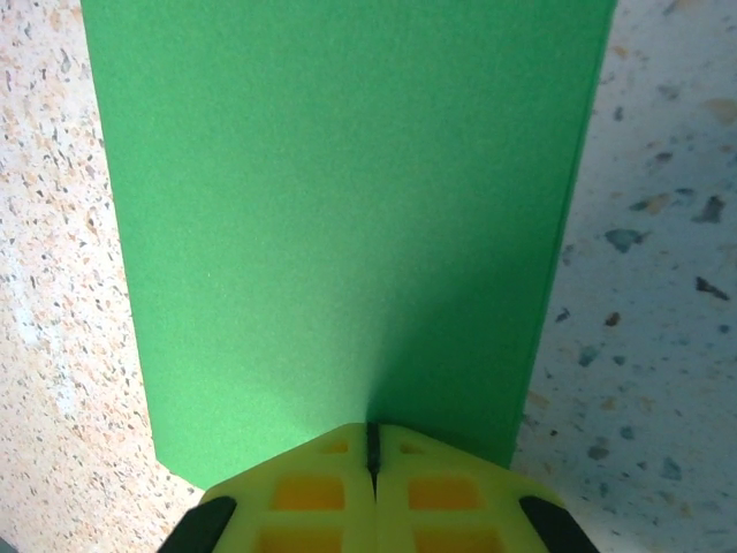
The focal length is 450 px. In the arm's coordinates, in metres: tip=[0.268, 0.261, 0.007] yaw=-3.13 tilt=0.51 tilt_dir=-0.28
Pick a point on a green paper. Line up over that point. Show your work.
Green paper: pixel (341, 173)
Going straight down, the gripper lands at: (378, 446)
Offset right in the picture ≈ -0.005 m
Offset up in the picture ≈ 0.055 m
Picture right, in the arm's axes = (cos(yaw), sin(yaw)) = (cos(-3.13), sin(-3.13)) = (-1.000, -0.012)
Picture up, in the arm's axes = (-sin(yaw), cos(yaw)) = (0.012, -1.000)
Move = offset right · picture right + offset up · picture up = -0.005 · (-1.000, -0.012) + 0.055 · (0.012, -1.000) = (0.006, -0.055) m
Goal = tip + move = (0.268, 0.261) + (0.006, -0.055) = (0.274, 0.206) m
Distance to move = √(0.006² + (-0.055)²) = 0.055 m
Already lined up (within 0.02 m)? 0.055 ≥ 0.02, so no
